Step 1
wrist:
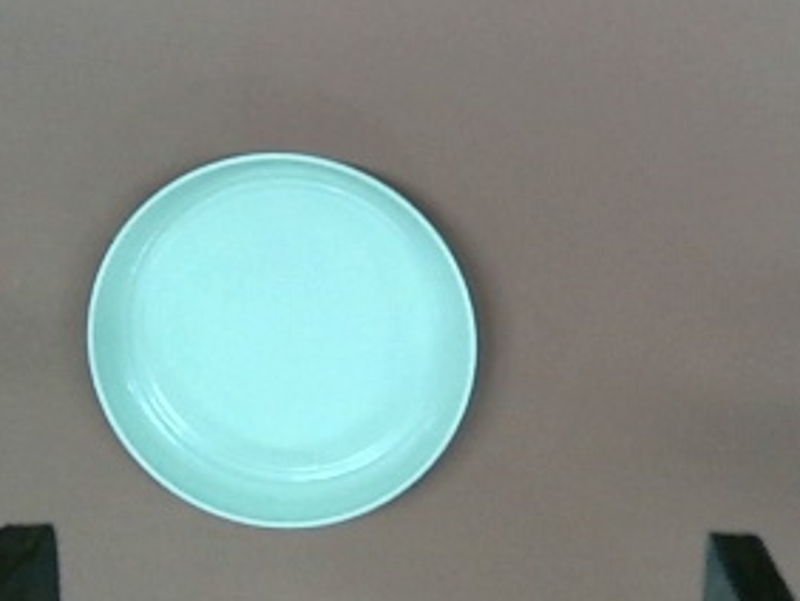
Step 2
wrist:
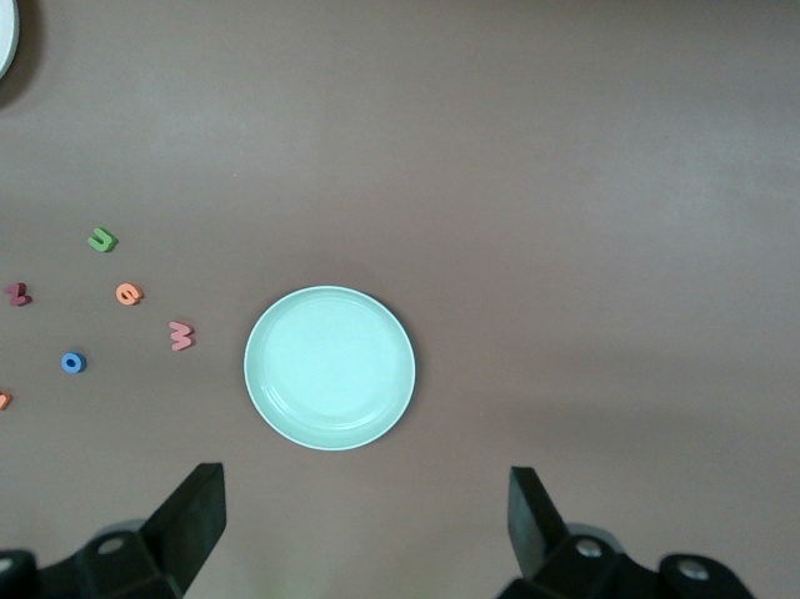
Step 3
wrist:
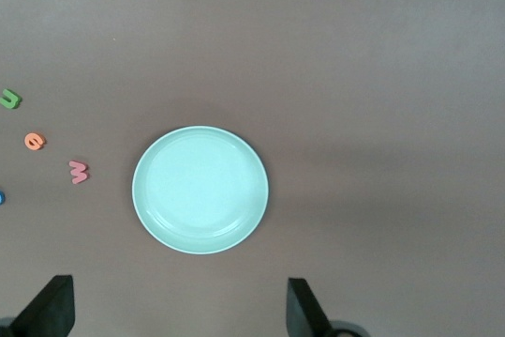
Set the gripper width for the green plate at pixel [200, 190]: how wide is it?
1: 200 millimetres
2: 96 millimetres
1

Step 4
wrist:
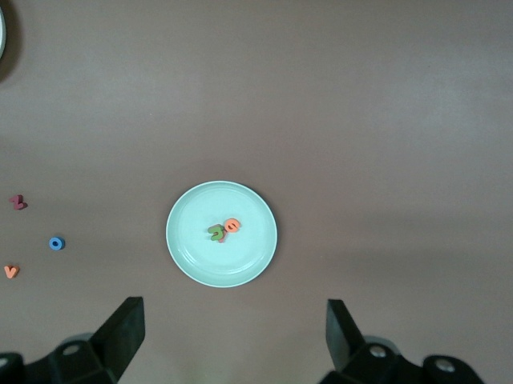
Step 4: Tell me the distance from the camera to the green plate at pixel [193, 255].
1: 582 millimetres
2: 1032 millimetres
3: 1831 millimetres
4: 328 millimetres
1

